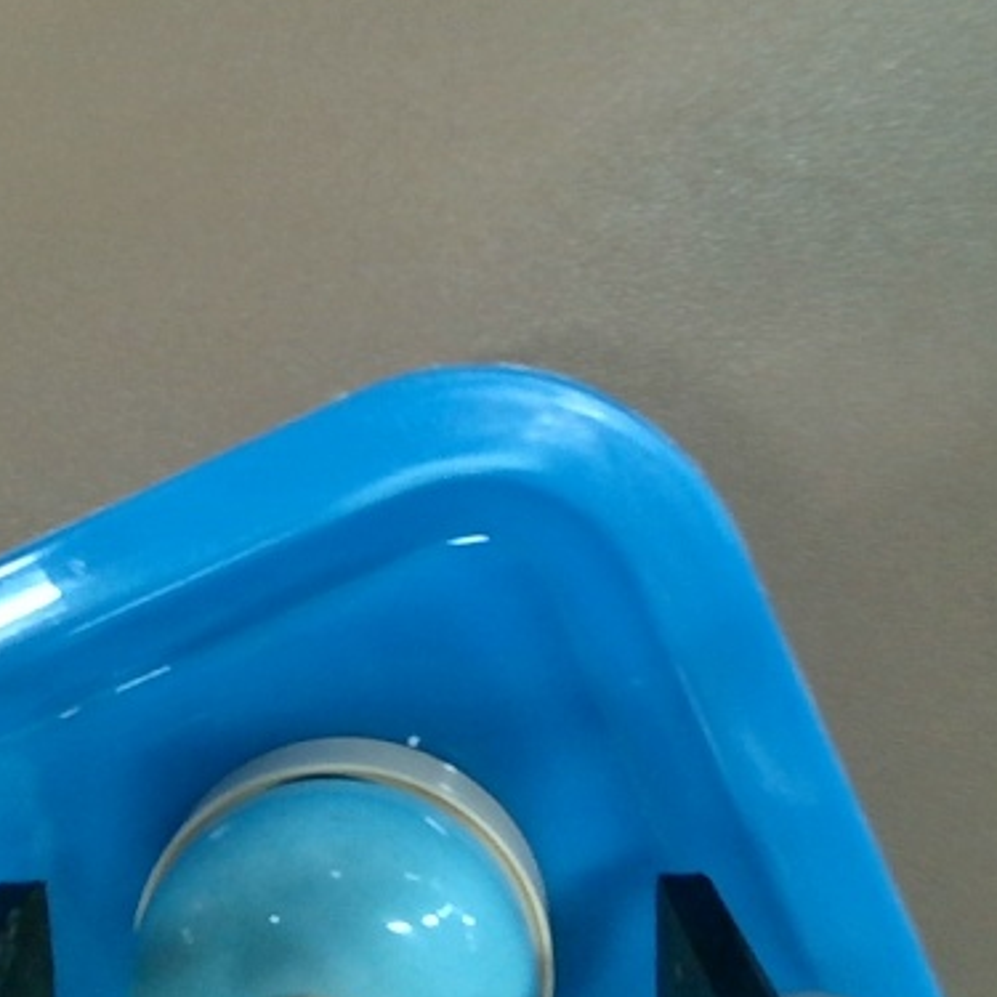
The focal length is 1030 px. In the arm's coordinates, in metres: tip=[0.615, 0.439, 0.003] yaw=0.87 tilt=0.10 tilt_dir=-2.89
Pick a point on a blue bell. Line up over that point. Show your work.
Blue bell: pixel (338, 942)
Where the gripper would land: (353, 897)
Error right in the picture ~ 0.004 m
Error up in the picture ~ 0.011 m (measured in the arm's xy plane; from this camera angle, the point appears below the landing spot)
Picture right, in the arm's axes = (cos(yaw), sin(yaw)) = (cos(0.87), sin(0.87)) = (0.645, 0.764)
Picture up, in the arm's axes = (-sin(yaw), cos(yaw)) = (-0.764, 0.645)
Move = error right * picture right + error up * picture up = 0.004 * (0.645, 0.764) + 0.011 * (-0.764, 0.645) = (-0.006, 0.010) m
New position = tip + move = (0.615, 0.439) + (-0.006, 0.010) = (0.609, 0.449) m
Distance to move = sqrt((-0.006)**2 + 0.010**2) = 0.012 m
Lined up already (within 0.02 m)? 0.012 < 0.02, so yes
